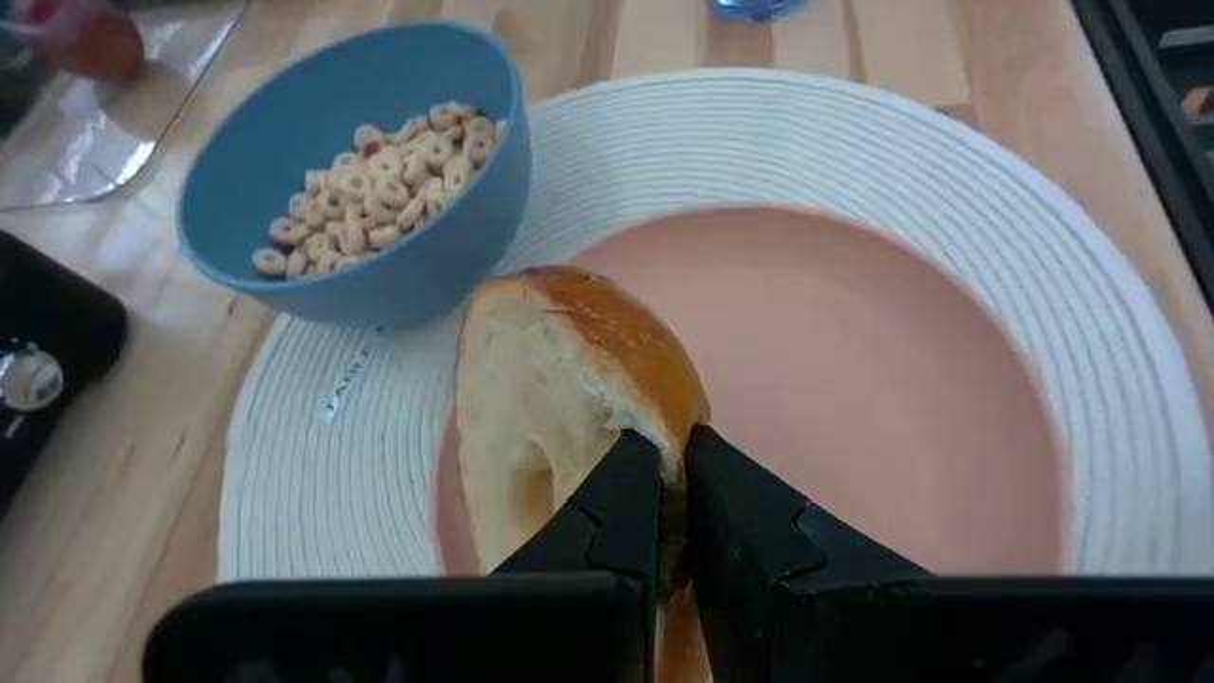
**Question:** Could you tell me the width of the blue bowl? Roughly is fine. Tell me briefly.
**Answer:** The blue bowl: about 6 in.

